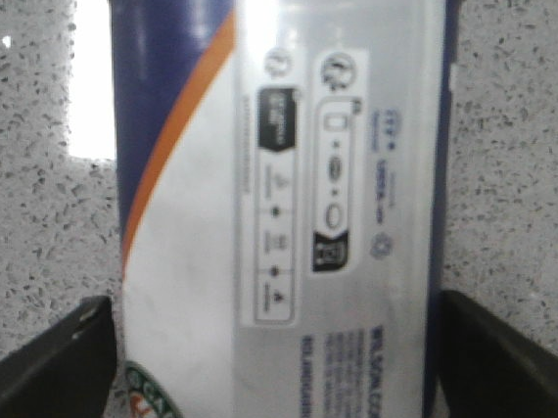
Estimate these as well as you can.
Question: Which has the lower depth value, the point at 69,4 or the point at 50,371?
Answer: the point at 50,371

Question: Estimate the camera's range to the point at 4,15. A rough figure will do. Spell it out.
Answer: thirteen centimetres

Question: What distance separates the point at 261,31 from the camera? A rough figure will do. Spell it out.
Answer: seven centimetres

